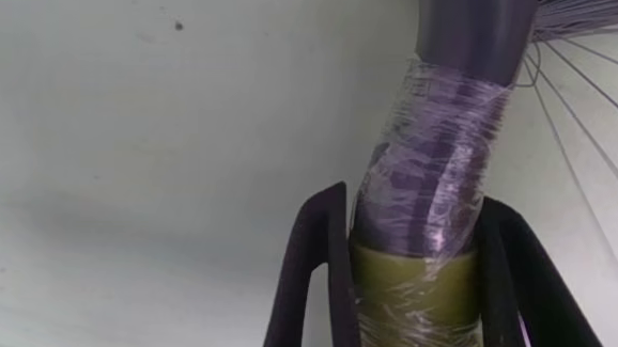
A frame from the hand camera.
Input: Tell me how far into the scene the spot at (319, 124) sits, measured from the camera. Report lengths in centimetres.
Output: Approx. 14.4 centimetres
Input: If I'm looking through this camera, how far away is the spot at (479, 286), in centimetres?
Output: Approx. 13.9 centimetres
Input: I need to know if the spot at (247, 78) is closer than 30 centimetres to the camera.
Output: Yes
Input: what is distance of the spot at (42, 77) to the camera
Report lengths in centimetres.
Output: Approx. 14.3 centimetres
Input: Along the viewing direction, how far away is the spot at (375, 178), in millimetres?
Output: Approx. 143 millimetres
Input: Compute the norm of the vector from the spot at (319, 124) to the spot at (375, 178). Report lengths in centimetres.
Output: Approx. 1.6 centimetres
